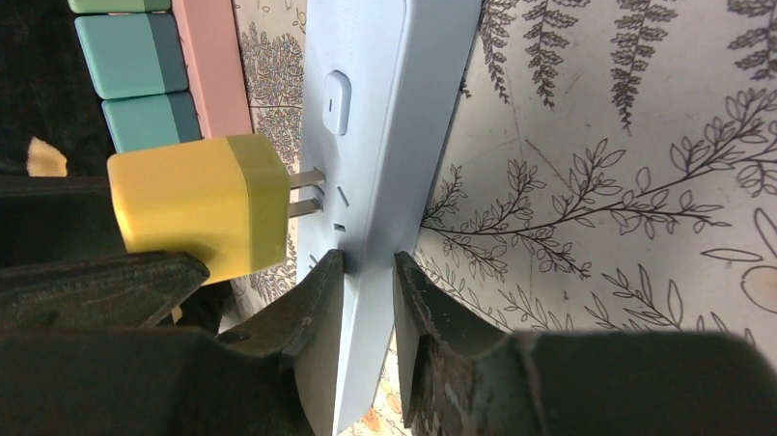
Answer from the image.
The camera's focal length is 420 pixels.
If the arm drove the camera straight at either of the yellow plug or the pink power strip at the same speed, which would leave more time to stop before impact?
the pink power strip

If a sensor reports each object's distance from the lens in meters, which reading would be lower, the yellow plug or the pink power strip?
the yellow plug

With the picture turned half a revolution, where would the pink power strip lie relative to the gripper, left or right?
right

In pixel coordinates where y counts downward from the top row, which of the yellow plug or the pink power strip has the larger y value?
the yellow plug

